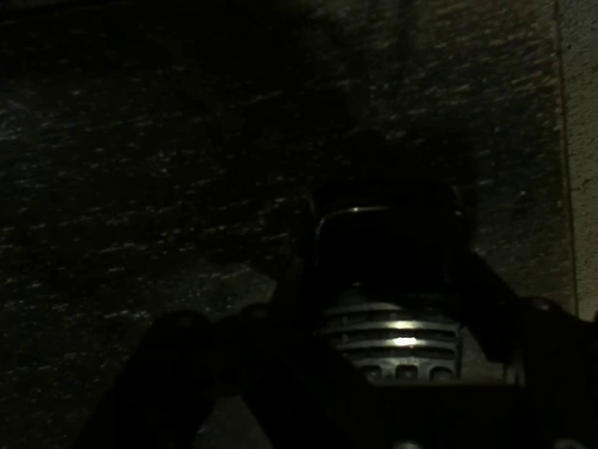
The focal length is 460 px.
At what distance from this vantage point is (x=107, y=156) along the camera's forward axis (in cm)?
16.2

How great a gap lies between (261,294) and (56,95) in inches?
3.98

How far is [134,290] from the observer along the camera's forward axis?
0.173 metres

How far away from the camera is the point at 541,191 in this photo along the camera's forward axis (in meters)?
0.179

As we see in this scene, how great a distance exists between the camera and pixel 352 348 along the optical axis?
151 mm

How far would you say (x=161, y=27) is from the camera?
6.09 inches

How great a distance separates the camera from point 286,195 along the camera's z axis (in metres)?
0.171

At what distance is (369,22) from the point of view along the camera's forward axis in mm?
160

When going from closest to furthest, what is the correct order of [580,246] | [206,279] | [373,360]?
1. [373,360]
2. [206,279]
3. [580,246]

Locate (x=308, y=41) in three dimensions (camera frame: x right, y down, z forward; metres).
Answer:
(0.003, -0.064, 0.160)

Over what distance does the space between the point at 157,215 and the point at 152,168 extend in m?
0.017

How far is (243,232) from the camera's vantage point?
0.564 feet

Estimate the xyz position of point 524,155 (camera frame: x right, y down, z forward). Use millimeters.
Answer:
(87, -26, 176)

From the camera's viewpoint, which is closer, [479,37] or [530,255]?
[479,37]

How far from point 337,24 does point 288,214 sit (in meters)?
0.070

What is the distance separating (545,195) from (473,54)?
2.45 inches
